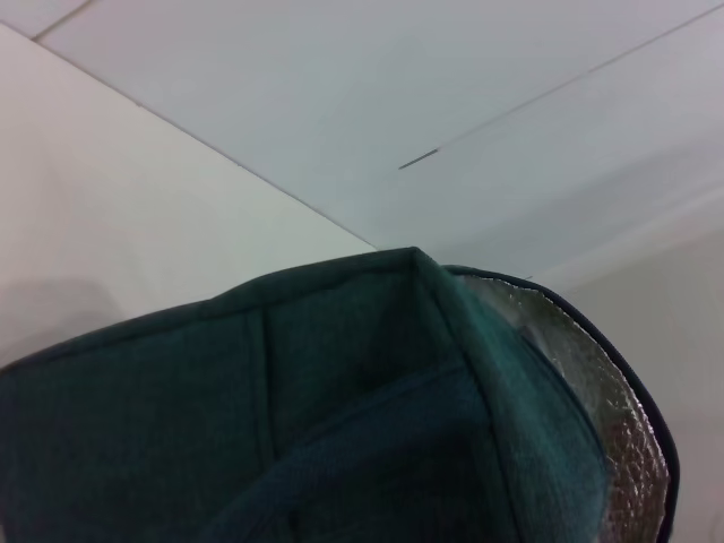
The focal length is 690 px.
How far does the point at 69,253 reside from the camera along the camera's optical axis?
350 millimetres

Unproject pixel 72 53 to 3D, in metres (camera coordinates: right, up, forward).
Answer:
(-0.167, 0.131, 0.412)

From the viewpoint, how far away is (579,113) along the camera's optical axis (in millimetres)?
695

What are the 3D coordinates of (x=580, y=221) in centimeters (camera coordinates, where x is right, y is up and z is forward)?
(34.4, 8.2, 105.5)

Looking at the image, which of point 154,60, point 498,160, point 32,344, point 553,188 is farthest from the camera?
point 553,188

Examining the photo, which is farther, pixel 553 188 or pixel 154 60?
pixel 553 188

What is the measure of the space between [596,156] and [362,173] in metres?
0.307

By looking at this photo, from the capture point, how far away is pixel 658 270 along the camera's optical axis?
1428 millimetres

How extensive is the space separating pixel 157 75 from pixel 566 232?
0.785 m

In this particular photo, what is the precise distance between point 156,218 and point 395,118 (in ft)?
0.810

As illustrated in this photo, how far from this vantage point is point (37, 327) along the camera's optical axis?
311 mm

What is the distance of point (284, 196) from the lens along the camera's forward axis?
672 millimetres

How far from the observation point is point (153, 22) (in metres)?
0.409

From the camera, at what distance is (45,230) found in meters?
0.342

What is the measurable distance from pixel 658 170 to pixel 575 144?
0.759 ft

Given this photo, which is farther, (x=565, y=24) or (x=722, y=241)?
(x=722, y=241)

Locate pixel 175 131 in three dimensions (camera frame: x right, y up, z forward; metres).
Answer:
(-0.133, 0.106, 0.514)

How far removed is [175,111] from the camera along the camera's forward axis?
0.497 m

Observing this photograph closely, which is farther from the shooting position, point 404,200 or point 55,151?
point 404,200

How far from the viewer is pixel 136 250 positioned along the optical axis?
16.03 inches

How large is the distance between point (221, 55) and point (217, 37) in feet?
0.061

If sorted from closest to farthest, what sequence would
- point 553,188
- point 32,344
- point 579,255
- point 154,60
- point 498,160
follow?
point 32,344
point 154,60
point 498,160
point 553,188
point 579,255

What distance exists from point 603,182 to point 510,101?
13.35 inches
